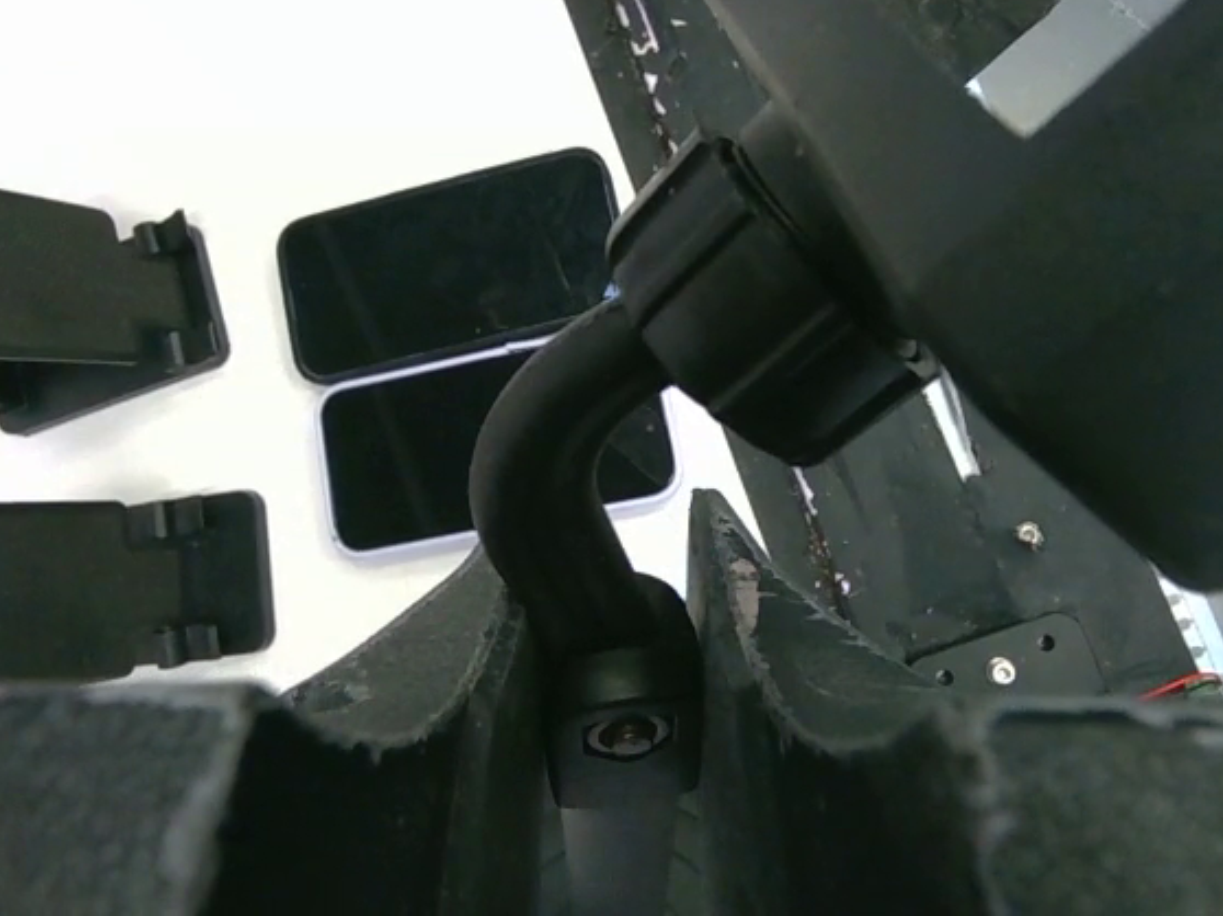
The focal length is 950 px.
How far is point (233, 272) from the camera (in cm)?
42.7
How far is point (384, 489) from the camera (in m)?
0.396
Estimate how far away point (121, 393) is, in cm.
42.1
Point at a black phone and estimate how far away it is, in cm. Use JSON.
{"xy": [456, 268], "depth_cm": 40.3}
